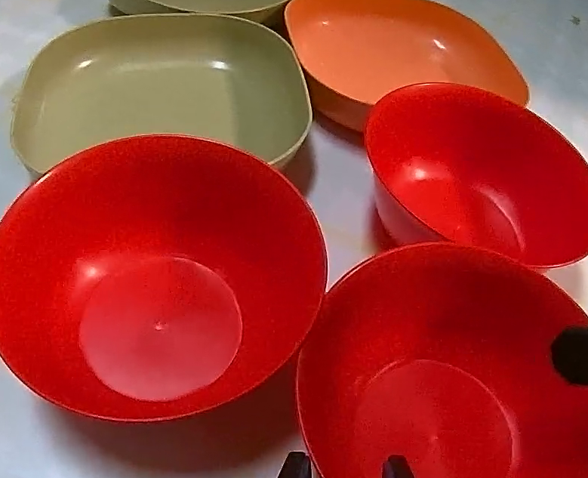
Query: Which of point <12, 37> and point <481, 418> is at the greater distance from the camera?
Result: point <12, 37>
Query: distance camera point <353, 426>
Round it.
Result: 0.18 meters
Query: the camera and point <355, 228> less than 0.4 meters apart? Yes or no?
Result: yes
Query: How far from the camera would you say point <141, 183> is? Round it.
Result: 0.21 meters
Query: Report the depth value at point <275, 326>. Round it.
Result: 0.19 meters
